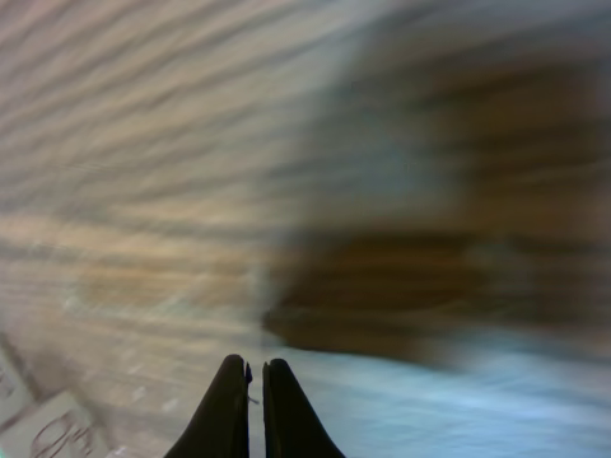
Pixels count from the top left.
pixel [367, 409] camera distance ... 104mm
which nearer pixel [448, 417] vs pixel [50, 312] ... pixel [448, 417]
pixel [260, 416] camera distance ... 118mm
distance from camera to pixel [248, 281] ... 105mm
